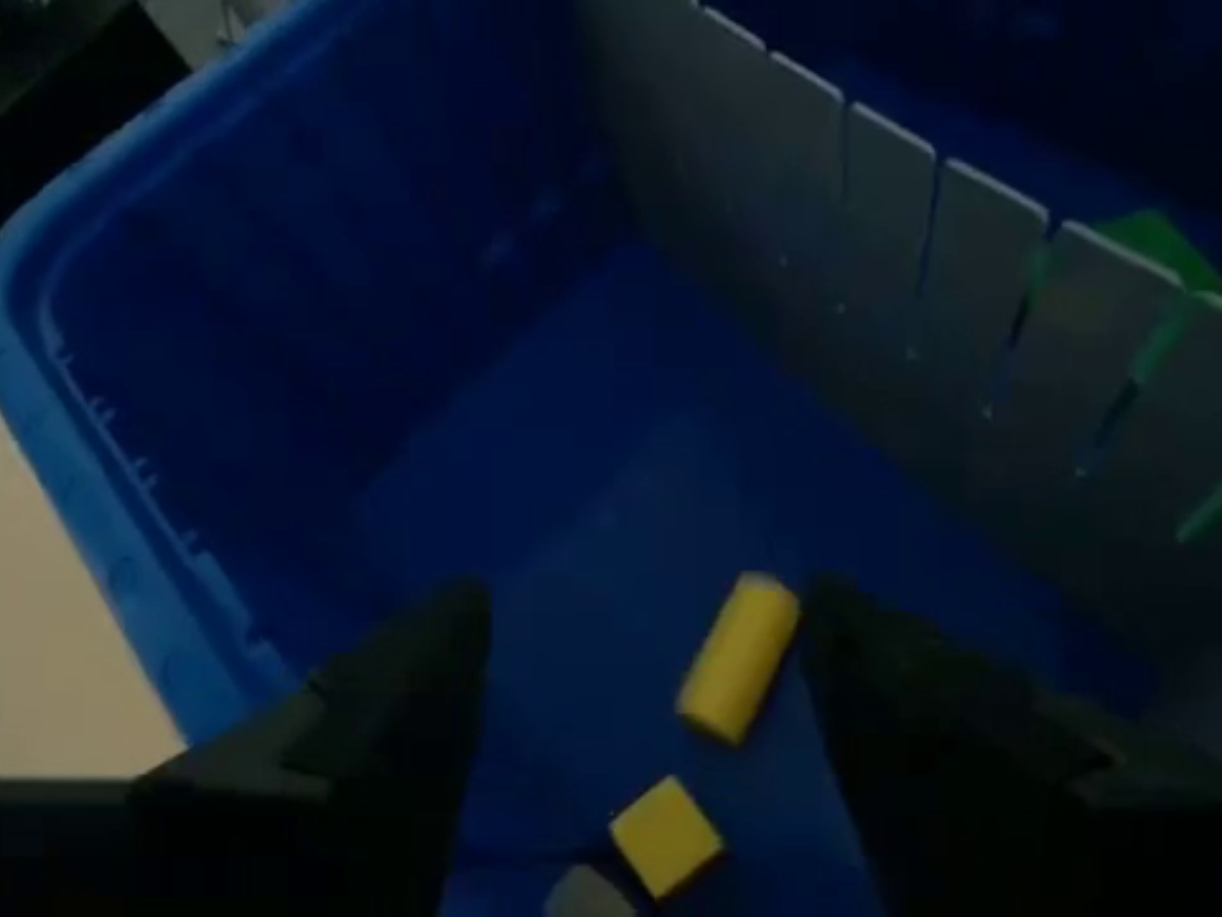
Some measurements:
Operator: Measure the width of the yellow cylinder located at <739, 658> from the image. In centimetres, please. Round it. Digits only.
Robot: 3
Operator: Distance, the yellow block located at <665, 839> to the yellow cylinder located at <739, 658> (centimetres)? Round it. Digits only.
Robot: 7
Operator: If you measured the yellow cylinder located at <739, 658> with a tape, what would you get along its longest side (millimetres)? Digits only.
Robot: 65
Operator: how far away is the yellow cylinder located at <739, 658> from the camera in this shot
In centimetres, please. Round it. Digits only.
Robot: 33
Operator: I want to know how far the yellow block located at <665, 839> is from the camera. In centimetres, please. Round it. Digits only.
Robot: 30
